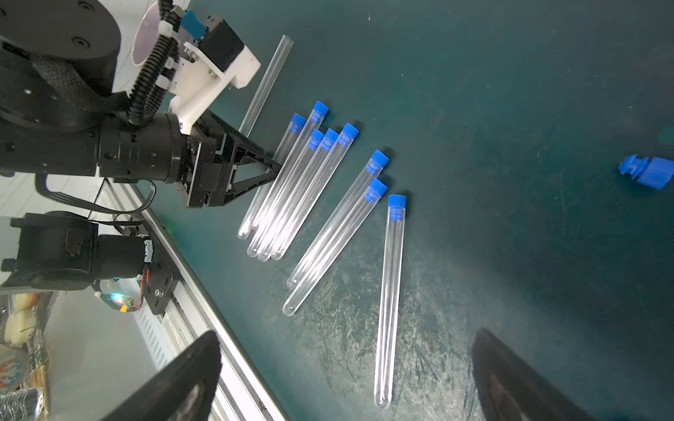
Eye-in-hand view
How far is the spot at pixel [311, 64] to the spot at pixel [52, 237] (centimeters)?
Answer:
Close to 36.6 centimeters.
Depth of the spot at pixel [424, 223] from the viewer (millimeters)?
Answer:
I'd estimate 215 millimeters.
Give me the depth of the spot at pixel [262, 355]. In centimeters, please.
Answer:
About 28.3 centimeters from the camera.
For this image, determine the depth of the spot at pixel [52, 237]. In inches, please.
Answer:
Roughly 12.2 inches.
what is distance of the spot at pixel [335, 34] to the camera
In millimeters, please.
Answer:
That's 303 millimeters.
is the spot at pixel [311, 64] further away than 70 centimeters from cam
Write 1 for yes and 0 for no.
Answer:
0
